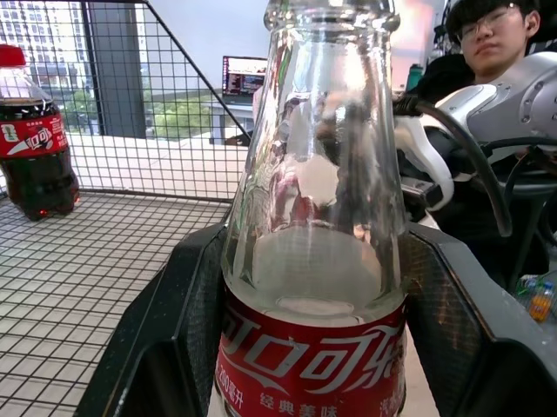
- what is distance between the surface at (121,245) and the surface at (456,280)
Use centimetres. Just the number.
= 29.9
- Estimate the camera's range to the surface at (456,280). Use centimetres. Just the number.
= 6.6
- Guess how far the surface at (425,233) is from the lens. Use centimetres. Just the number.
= 8.2
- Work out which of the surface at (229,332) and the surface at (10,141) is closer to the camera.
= surface at (229,332)
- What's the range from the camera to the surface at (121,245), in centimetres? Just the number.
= 30.7
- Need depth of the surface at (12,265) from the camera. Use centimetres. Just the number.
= 27.0
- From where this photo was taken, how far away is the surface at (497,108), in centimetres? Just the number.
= 26.6
